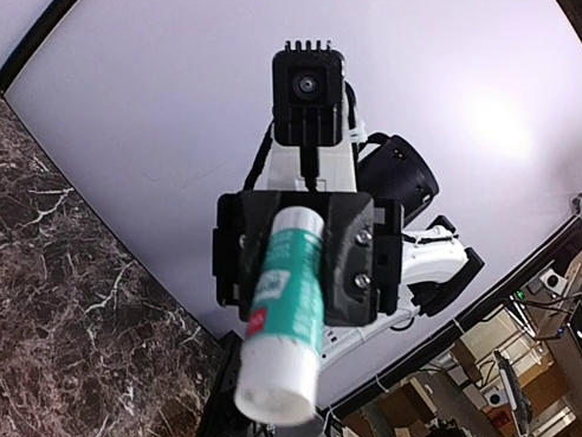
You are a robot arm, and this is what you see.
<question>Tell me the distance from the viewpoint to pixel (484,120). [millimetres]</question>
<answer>approximately 676 mm</answer>
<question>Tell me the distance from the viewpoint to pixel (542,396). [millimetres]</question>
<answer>approximately 4104 mm</answer>
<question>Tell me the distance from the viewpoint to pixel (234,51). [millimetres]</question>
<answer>approximately 680 mm</answer>
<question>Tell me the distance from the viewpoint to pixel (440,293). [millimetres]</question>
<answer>approximately 514 mm</answer>
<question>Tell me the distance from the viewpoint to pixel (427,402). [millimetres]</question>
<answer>approximately 3453 mm</answer>
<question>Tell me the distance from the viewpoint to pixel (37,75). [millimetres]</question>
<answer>approximately 700 mm</answer>
